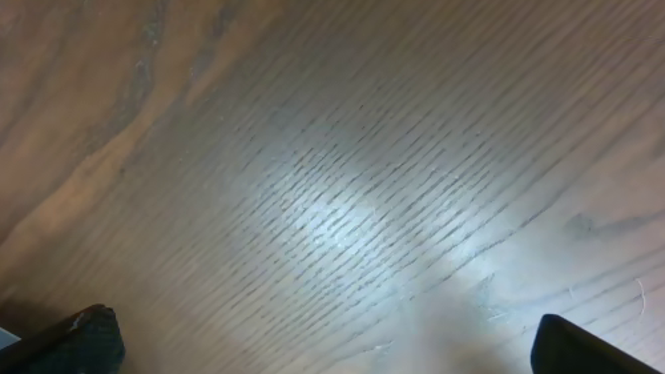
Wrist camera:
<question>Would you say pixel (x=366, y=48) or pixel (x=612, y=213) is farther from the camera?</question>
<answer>Farther: pixel (x=612, y=213)</answer>
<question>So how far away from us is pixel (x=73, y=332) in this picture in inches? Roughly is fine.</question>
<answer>I'd say 3 inches.</answer>
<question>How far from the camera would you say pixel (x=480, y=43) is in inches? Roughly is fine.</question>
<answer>7 inches from the camera.</answer>
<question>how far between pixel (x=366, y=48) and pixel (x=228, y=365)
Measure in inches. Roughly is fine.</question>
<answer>Close to 8 inches.</answer>
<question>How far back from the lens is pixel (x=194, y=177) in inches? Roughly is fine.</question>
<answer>Somewhere near 8 inches.</answer>
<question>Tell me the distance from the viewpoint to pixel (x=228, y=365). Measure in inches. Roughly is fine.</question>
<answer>About 10 inches from the camera.</answer>
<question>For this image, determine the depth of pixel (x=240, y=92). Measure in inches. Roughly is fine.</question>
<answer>7 inches or so.</answer>
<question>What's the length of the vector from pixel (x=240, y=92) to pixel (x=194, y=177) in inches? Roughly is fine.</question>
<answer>That's roughly 2 inches.</answer>
